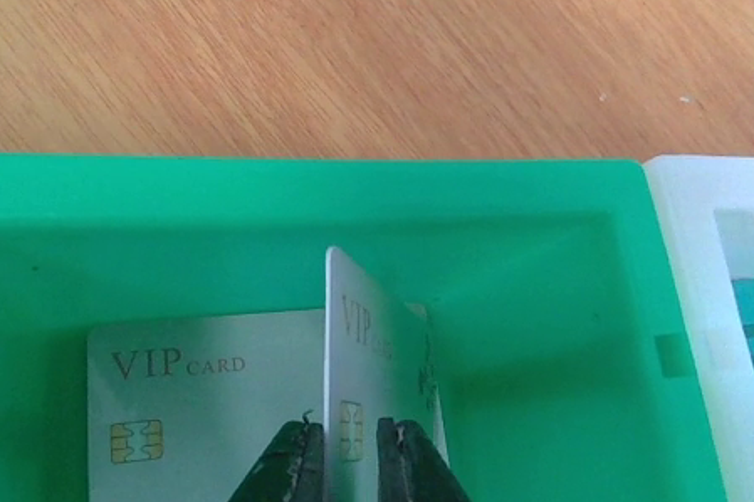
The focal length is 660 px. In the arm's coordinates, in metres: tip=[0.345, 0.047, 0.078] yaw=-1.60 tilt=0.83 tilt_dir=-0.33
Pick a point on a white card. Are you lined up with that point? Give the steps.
White card: at (190, 397)
Where the gripper would land if it went straight down: (351, 461)
Offset right in the picture ≈ -0.018 m
Offset up in the picture ≈ 0.013 m
Picture right, in the arm's axes = (cos(yaw), sin(yaw)) = (cos(-1.60), sin(-1.60)) = (-0.029, -1.000)
Picture up, in the arm's axes = (-sin(yaw), cos(yaw)) = (1.000, -0.029)
Move = offset right × picture right + offset up × picture up = -0.018 × (-0.029, -1.000) + 0.013 × (1.000, -0.029) = (0.014, 0.018) m
New position = tip + move = (0.345, 0.047) + (0.014, 0.018) = (0.359, 0.065) m
Distance to move = √(0.014² + 0.018²) = 0.023 m
Lined up (within 0.02 m)? 0.023 ≥ 0.02, so no
